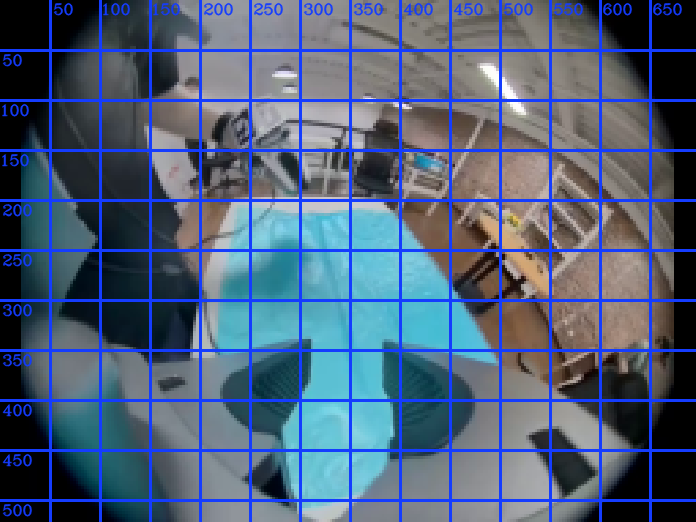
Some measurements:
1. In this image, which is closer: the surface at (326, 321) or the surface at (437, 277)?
The surface at (326, 321).
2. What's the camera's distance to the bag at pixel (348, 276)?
Somewhere near 35.4 cm.
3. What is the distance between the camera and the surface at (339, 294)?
32.0 cm from the camera.
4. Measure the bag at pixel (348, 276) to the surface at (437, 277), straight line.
About 26.5 cm.
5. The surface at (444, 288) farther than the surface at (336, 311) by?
9.4 cm.
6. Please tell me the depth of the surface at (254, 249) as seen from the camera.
The depth is 34.7 cm.
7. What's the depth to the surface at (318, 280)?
33.1 cm.
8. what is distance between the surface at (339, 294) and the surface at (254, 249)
My estimate is 24.0 cm.
